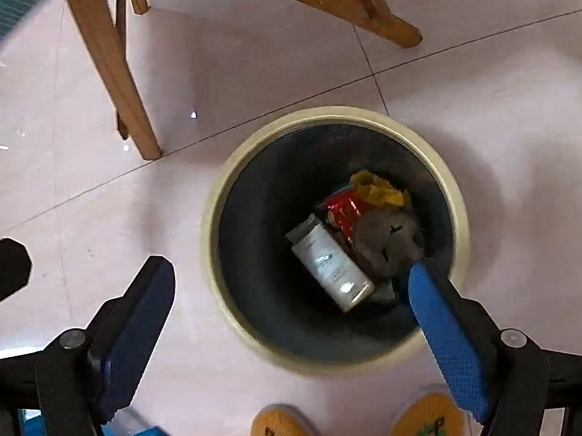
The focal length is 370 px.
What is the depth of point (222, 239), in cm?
35.8
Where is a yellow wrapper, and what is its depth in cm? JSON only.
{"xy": [375, 188], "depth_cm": 49.1}
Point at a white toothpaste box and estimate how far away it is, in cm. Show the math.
Pixel: (331, 263)
Opposite edges: (297, 226), (361, 301)
Size in pixels = sqrt((361 - 297)^2 + (301 - 226)^2) = 99 px
Real size ≈ 13.2 cm
Distance = focal length * real size / size in pixels = 370 * 13.2 / 99 = 49.3 cm
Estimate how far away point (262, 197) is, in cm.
41.7
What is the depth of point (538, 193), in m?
0.467
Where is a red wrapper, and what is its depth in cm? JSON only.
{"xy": [345, 209], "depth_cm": 50.0}
